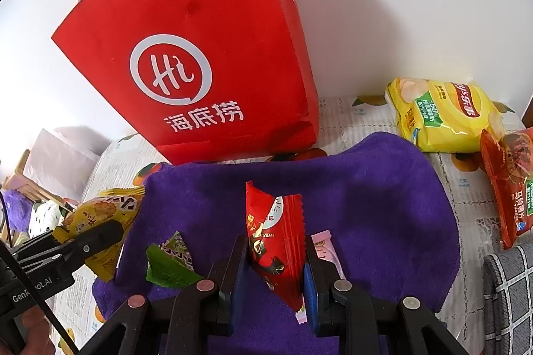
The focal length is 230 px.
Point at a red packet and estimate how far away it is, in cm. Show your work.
Pixel: (274, 220)
Edge pixels: (250, 247), (304, 245)
Size in the image = sqrt((304 - 250)**2 + (247 - 245)**2) = 54 px
True size ~ 2.5 cm
Depth = focal length * true size / size in the image = 230 * 2.5 / 54 = 10.6 cm
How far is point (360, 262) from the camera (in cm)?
18.9
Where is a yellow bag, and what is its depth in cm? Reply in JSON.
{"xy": [439, 116], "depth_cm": 19.8}
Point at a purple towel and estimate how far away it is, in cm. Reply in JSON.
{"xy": [380, 196], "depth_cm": 20.0}
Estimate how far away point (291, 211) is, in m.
0.10
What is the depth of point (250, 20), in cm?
13.4
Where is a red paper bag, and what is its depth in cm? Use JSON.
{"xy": [187, 37], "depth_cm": 14.3}
